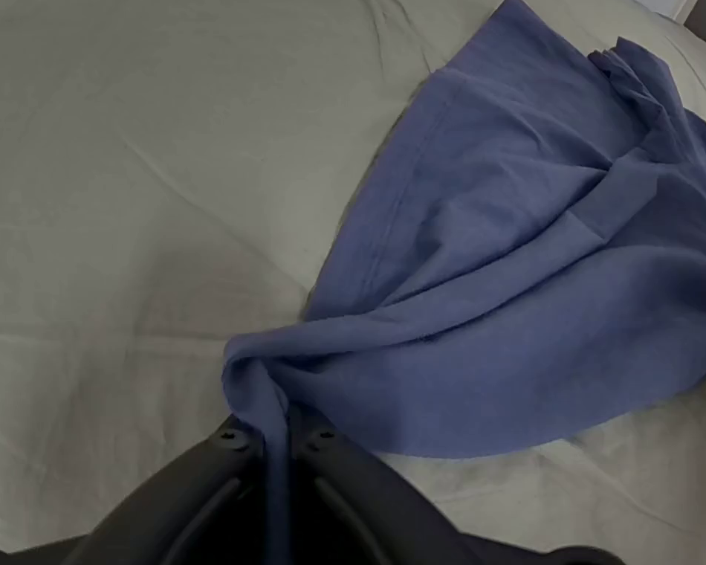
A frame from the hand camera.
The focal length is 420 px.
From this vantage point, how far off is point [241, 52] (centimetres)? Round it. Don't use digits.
twenty-one centimetres

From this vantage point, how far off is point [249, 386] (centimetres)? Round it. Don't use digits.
twelve centimetres

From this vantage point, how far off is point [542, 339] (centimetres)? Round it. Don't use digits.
seventeen centimetres

